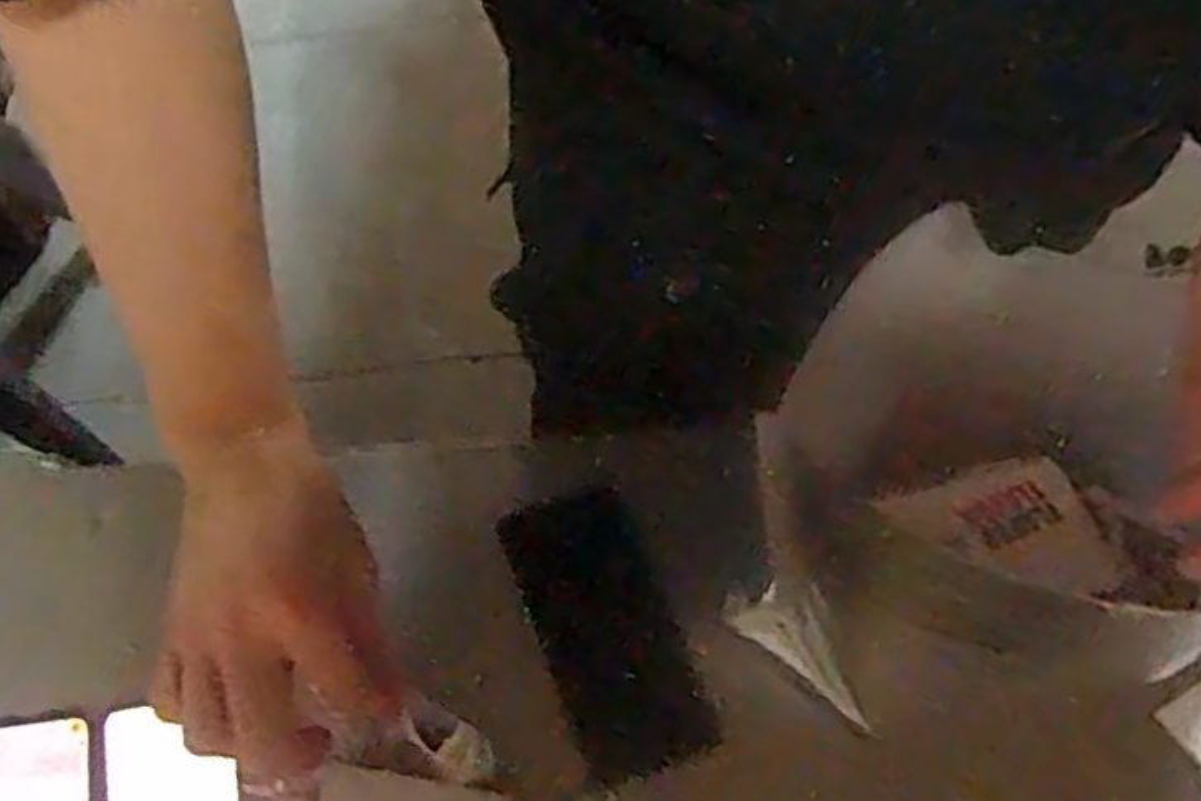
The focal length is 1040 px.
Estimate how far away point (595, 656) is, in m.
0.558
